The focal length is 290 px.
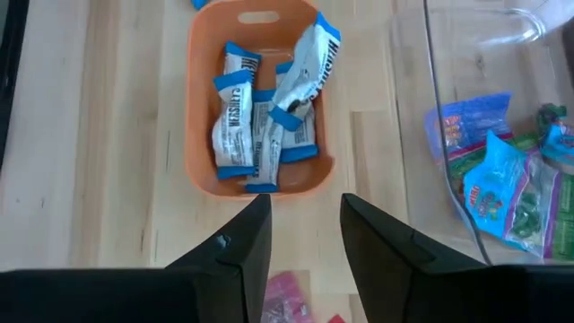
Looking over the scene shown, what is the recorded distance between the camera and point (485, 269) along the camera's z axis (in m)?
0.044

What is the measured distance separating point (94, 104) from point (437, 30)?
0.335 meters

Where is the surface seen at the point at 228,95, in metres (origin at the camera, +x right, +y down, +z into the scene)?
(-0.045, -0.051, 0.230)

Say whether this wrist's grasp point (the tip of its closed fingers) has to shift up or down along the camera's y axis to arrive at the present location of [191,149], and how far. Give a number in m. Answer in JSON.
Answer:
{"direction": "up", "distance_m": 0.026}

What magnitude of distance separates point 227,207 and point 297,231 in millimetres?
63

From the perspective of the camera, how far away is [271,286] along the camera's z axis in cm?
23.4

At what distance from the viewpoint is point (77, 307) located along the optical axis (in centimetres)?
3.4

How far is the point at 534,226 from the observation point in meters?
0.210

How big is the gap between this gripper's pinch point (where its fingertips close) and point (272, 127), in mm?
136

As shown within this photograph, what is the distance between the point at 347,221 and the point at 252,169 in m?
0.148

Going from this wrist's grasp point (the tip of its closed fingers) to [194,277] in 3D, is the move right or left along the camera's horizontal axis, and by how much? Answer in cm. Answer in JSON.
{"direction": "left", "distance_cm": 2.1}

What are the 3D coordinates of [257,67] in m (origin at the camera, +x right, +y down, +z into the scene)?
(-0.026, -0.086, 0.271)

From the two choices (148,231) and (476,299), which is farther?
(148,231)

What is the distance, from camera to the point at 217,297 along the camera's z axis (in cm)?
4.1

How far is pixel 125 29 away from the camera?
0.945ft

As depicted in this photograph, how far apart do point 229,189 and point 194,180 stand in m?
0.031

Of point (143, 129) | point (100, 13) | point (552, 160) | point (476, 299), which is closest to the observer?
point (476, 299)

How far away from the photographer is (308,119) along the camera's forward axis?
0.809ft

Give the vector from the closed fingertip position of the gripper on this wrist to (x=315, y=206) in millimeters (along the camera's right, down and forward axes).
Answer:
(14, 21, 140)

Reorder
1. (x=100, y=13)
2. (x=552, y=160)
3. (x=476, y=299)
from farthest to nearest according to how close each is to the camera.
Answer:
(x=100, y=13) > (x=552, y=160) > (x=476, y=299)

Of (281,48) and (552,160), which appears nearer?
(552,160)

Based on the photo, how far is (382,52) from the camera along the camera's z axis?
278 millimetres

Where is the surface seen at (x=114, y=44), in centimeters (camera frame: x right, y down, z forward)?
(-16.9, -11.4, 28.5)

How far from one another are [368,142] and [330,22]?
0.125 metres

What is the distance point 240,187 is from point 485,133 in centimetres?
20.6

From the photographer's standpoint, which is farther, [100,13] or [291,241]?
[100,13]

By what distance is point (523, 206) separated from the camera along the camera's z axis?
212 mm
